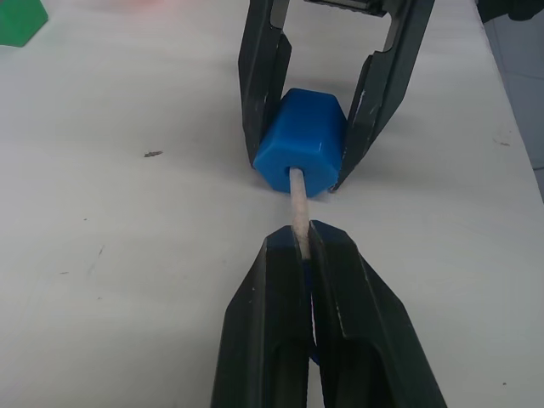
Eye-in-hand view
Quick sanity check: the spot at (271, 49) more than 200 mm out from the camera? Write 1 for yes and 0 for no. Answer: 0
Between the spot at (252, 67) and the blue block @ (302, 143), how far is it? Answer: Straight line: 33 mm.
how far away is the blue block @ (302, 143) from the camera in this shot Answer: Somewhere near 114 mm.
Is the spot at (296, 104) farther from the camera than the spot at (56, 14)? Write 1 for yes and 0 for no. Answer: 0
depth from camera for the spot at (246, 189) Answer: The spot at (246, 189) sits about 144 mm away.
